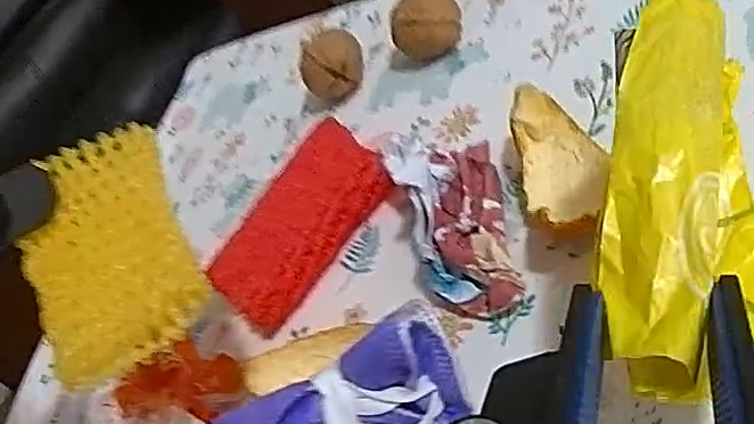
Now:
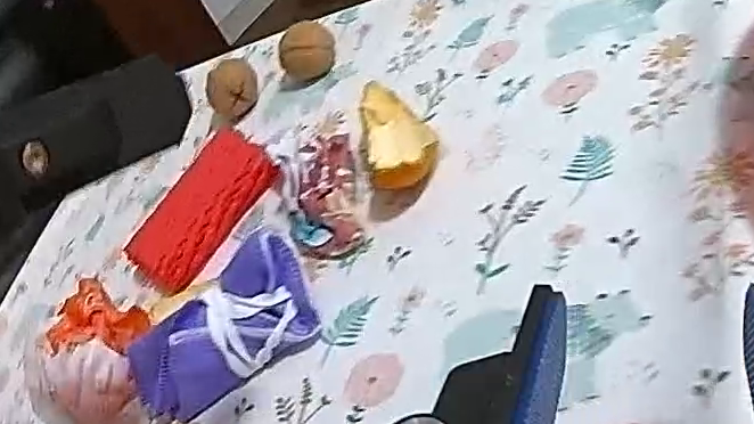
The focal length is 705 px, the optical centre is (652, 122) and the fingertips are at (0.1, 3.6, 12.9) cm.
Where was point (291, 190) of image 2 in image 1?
[424, 227]
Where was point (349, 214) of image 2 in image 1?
[504, 269]
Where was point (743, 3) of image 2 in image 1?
out of view
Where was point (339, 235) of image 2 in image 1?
[492, 294]
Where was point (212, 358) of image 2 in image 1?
out of view
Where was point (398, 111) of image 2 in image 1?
[558, 124]
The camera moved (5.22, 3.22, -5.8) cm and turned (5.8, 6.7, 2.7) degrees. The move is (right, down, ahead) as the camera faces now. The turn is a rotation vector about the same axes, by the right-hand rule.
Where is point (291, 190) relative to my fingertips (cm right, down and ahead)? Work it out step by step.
Same point in image 1: (424, 227)
Lens distortion: large, but it has little effect on this depth
Without the rotation = (424, 227) rotated by (-5.8, -6.7, -2.7) degrees = (330, 322)
Shift in y = 322 - 190 = 132 px
Pixels from centre = 322 - 122 = 200 px
Depth = (focal length × move down - pixels from centre × move ahead) / shift = (705 × 3.22 - 200 × (-5.8)) / 132 = (2270.1 - (-1160)) / 132 = 3430.1 / 132 = 26.0 cm
Right of the camera ≈ -14.8 cm
Down from the camera ≈ 2.8 cm
Offset = (right, down, depth) - fingertips = (-14.8, 2.8, 26.0) - (0.1, 3.6, 12.9) = (-14.9, -0.8, 13.1) cm
Is that point where the fingertips would close? no
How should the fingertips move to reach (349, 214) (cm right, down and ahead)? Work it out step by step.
Same point in image 1: (504, 269)
Lens distortion: large, but it has little effect on this depth
Without the rotation = (504, 269) rotated by (-5.8, -6.7, -2.7) degrees = (419, 361)
Shift in y = 361 - 214 = 147 px
Pixels from centre = 361 - 122 = 239 px
Depth = (focal length × move down - pixels from centre × move ahead) / shift = (705 × 3.22 - 239 × (-5.8)) / 147 = (2270.1 - (-1386.2)) / 147 = 3656.3 / 147 = 24.9 cm
Right of the camera ≈ -11.6 cm
Down from the camera ≈ 3.5 cm
Offset = (right, down, depth) - fingertips = (-11.6, 3.5, 24.9) - (0.1, 3.6, 12.9) = (-11.7, -0.1, 12.0) cm
Is that point where the fingertips would close? no
